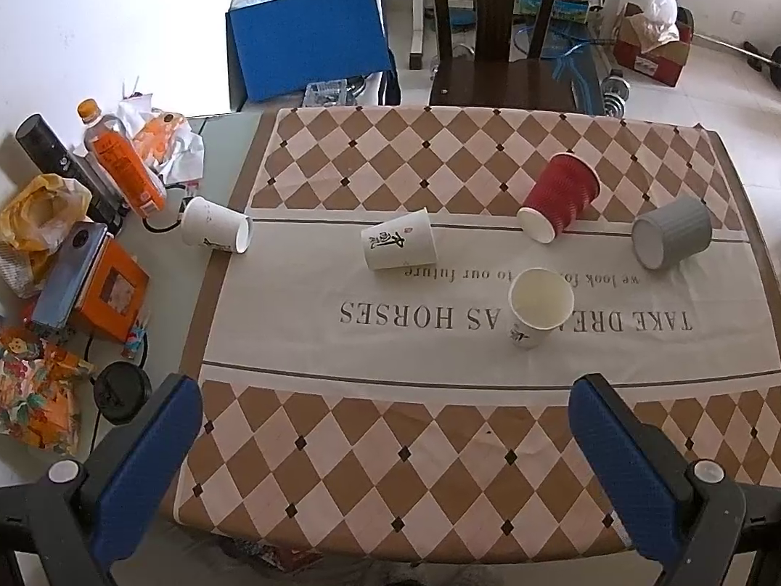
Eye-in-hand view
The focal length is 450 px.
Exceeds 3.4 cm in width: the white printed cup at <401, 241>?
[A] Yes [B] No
A
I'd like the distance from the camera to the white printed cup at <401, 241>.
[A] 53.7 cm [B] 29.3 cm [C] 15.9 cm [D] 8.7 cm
A
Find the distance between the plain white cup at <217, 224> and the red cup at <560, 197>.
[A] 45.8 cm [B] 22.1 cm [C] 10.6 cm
A
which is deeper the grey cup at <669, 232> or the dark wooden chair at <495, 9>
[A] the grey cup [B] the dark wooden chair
B
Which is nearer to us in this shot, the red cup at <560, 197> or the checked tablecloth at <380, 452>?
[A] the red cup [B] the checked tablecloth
B
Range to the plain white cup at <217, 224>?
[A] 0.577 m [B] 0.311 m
A
